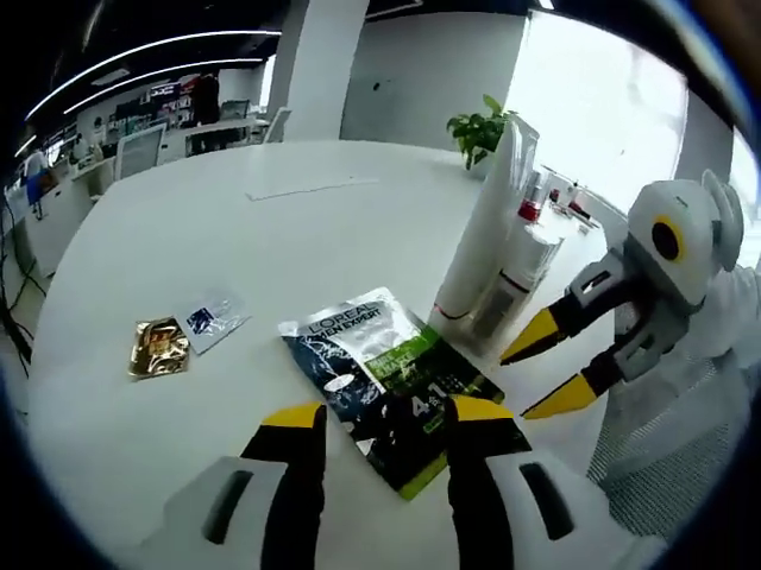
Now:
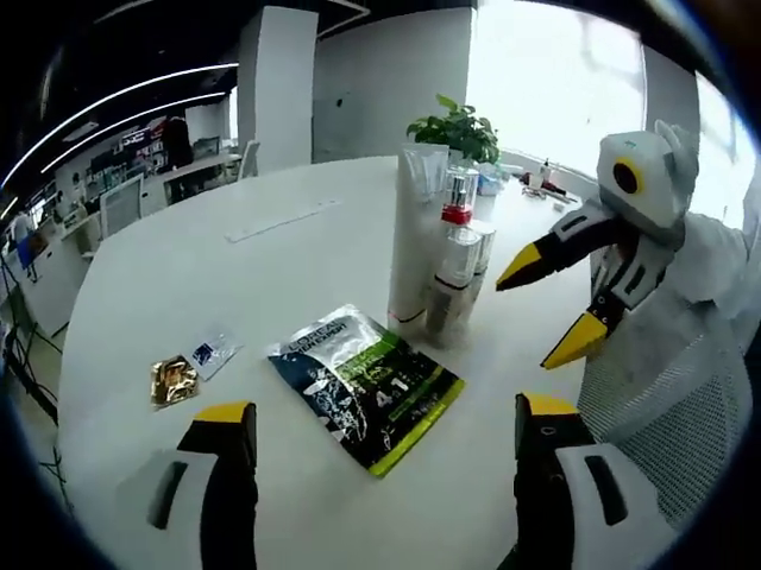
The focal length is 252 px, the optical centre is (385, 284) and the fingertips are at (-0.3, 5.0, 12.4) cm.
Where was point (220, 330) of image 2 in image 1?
[224, 296]
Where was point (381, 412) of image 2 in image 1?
[415, 422]
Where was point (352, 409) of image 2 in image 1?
[382, 414]
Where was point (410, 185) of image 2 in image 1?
[509, 166]
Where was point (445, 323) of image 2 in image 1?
[497, 327]
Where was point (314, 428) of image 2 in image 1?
[335, 433]
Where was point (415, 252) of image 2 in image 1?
[485, 243]
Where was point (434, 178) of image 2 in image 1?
[525, 166]
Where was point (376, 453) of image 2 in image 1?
[407, 470]
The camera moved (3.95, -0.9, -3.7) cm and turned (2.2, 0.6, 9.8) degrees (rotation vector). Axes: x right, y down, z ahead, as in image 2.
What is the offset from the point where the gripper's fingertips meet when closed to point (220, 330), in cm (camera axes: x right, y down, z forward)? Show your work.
In image 1: (224, 296)
Lens distortion: too large to triangulate
Depth ~ 24.6 cm
Right of the camera ~ -19.2 cm
Down from the camera ~ 5.5 cm
Offset = (right, down, depth) - fingertips = (-19.2, 5.5, 24.6) - (-0.3, 5.0, 12.4) = (-18.9, 0.5, 12.2) cm
Between the fingers? no
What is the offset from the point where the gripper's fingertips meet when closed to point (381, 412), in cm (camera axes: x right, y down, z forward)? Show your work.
In image 1: (415, 422)
Lens distortion: too large to triangulate
Depth ~ 18.9 cm
Right of the camera ~ -0.3 cm
Down from the camera ~ 10.6 cm
Offset = (right, down, depth) - fingertips = (-0.3, 10.6, 18.9) - (-0.3, 5.0, 12.4) = (0.0, 5.6, 6.5) cm
Between the fingers? no
